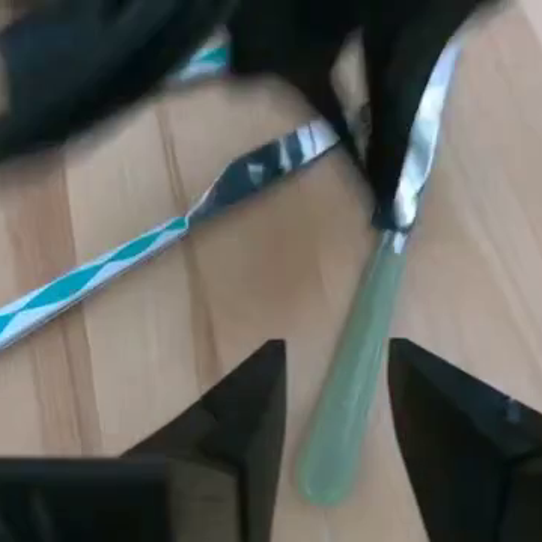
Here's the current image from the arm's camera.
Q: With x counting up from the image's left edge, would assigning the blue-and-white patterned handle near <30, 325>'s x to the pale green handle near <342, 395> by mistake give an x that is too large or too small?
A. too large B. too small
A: B. too small
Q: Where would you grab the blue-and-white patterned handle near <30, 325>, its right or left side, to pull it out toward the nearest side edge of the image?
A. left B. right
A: A. left
